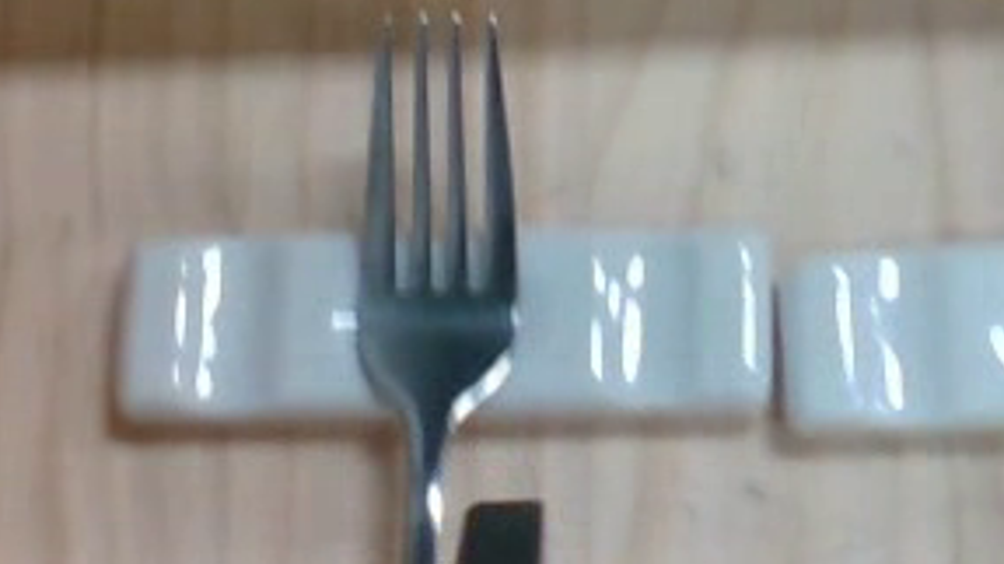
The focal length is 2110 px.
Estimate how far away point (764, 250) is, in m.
0.379
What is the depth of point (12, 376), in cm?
38.7
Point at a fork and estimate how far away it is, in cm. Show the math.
Pixel: (432, 306)
Edges: (358, 338), (512, 338)
Size in the image = 512 - 358 = 154 px
True size: about 2.7 cm
Depth = focal length * true size / size in the image = 2110 * 2.7 / 154 = 37.0 cm
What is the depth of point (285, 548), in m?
0.374
